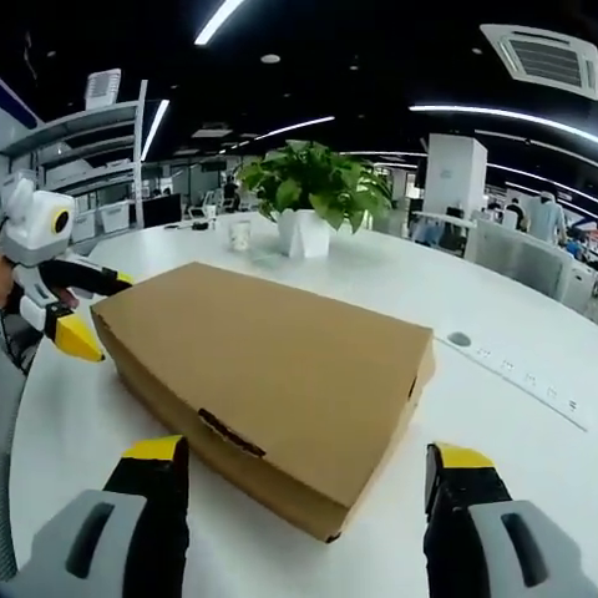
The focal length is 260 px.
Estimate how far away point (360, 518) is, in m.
0.14
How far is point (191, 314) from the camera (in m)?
0.19
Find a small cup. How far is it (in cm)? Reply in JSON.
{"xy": [238, 229], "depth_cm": 69.1}
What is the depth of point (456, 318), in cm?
41.0
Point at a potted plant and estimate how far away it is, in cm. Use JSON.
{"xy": [313, 187], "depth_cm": 54.7}
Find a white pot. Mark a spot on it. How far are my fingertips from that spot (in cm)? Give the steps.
Where the fingertips would meet: pixel (329, 429), depth ≈ 12.8 cm
White pot: pixel (304, 233), depth ≈ 62.5 cm
Ahead = object depth - fingertip depth = 62.5 - 12.8 = 49.7 cm
Right of the fingertips ≈ -1.8 cm
Down from the fingertips ≈ -27.3 cm
Straight-line distance = √(ahead² + right² + down²) = √(49.7² + (-1.8)² + (-27.3)²) = 56.7 cm
